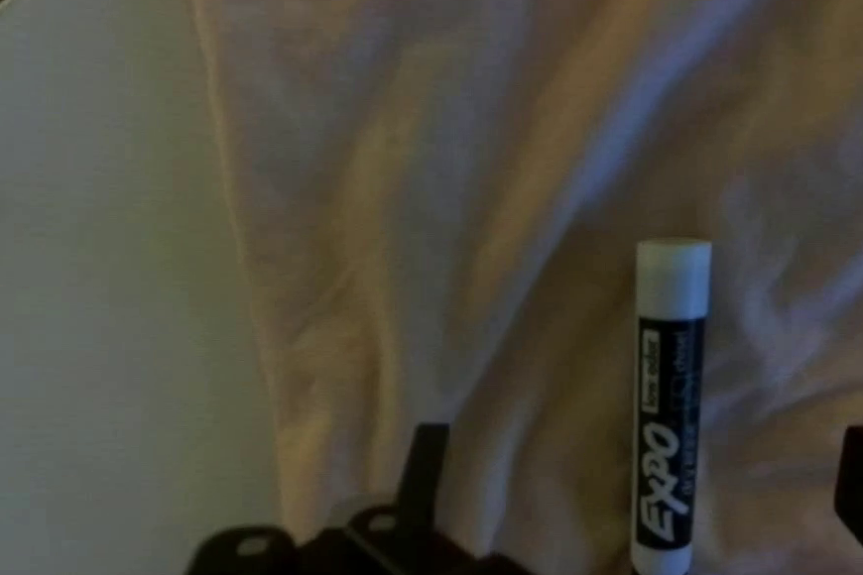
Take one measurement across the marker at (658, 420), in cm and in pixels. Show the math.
Real span: about 1.7 cm
Edges: (634, 420), (699, 422)
Span in pixels = sqrt((699 - 634)^2 + (422 - 420)^2) = 65 px
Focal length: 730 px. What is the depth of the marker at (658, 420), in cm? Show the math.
Depth = focal length * real span / span in pixels = 730 * 1.7 / 65 = 19.1 cm
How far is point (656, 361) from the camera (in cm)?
19.3
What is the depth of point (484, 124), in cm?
19.4
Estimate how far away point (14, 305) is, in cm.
24.1
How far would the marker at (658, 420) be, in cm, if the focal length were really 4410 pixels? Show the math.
Depth = focal length * real span / span in pixels = 4410 * 1.7 / 65 = 115.3 cm
